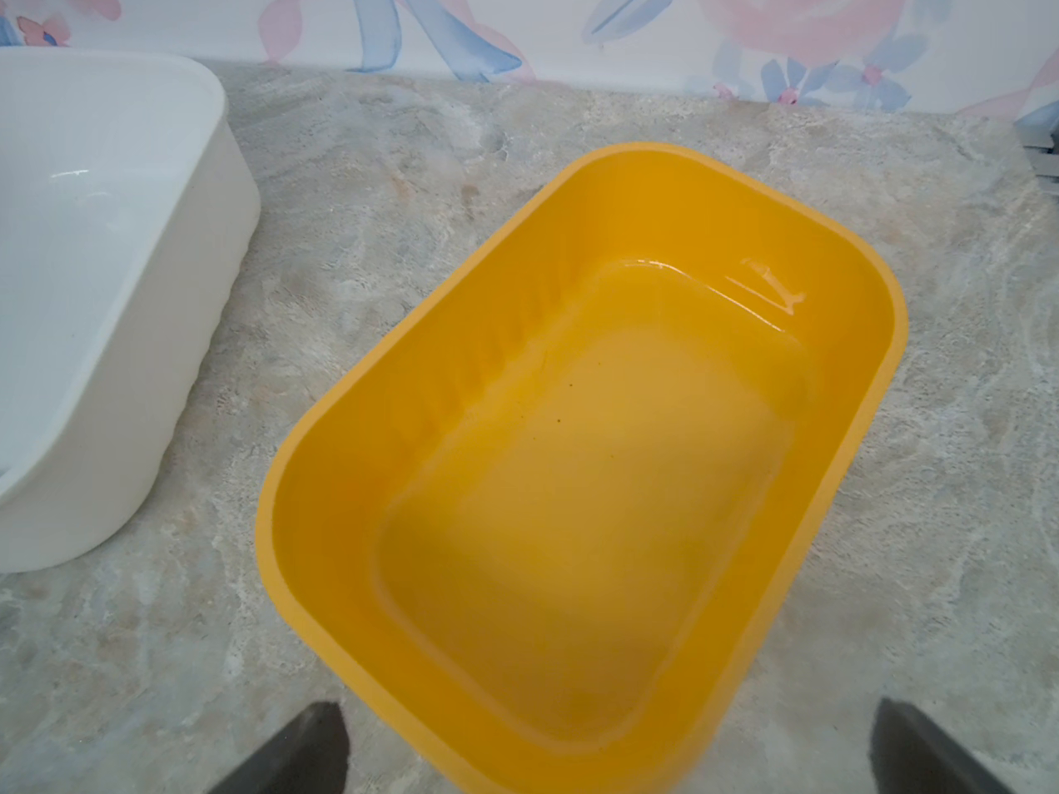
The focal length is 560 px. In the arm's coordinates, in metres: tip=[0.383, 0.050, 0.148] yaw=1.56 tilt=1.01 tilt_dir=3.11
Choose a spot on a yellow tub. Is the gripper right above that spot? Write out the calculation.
Yellow tub: at (588, 478)
Where the gripper would land: (592, 757)
Gap right in the image ≈ -0.004 m
Gap up in the image ≈ 0.103 m
Image right, in the arm's axes = (cos(yaw), sin(yaw)) = (cos(1.56), sin(1.56)) = (0.011, 1.000)
Image up, in the arm's axes = (-sin(yaw), cos(yaw)) = (-1.000, 0.011)
Move = gap right × image right + gap up × image up = -0.004 × (0.011, 1.000) + 0.103 × (-1.000, 0.011) = (-0.103, -0.003) m
Target = tip + move = (0.383, 0.050) + (-0.103, -0.003) = (0.280, 0.047) m
Distance to move = √((-0.103)² + (-0.003)²) = 0.103 m
Lined up (within 0.02 m)? 0.103 ≥ 0.02, so no
